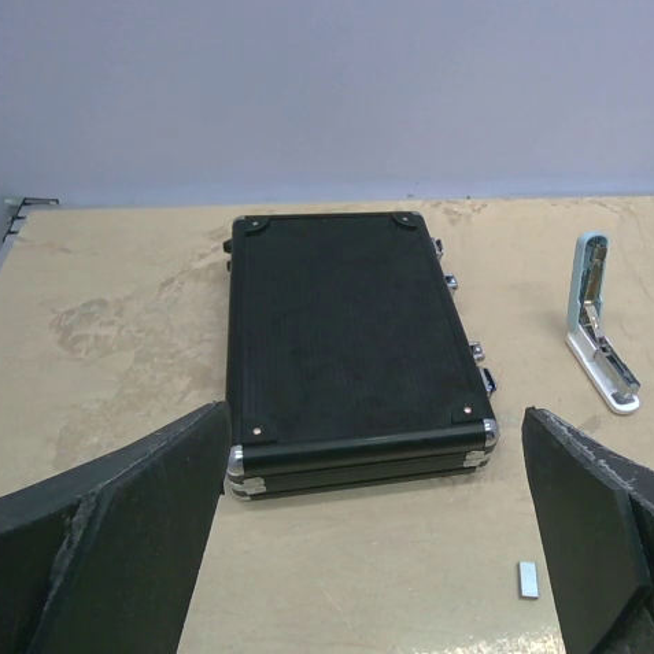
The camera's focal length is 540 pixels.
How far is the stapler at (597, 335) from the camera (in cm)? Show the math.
Physical size ~ 16.6 cm
Endpoints: (577, 241), (614, 412)
Apparent size = sqrt((614 - 577)**2 + (412 - 241)**2) = 175 px
Distance from the camera = focal length * physical size / apparent size = 540 * 16.6 / 175 = 51.2 cm
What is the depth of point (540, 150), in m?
0.734
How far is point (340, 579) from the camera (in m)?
0.377
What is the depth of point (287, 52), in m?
0.589
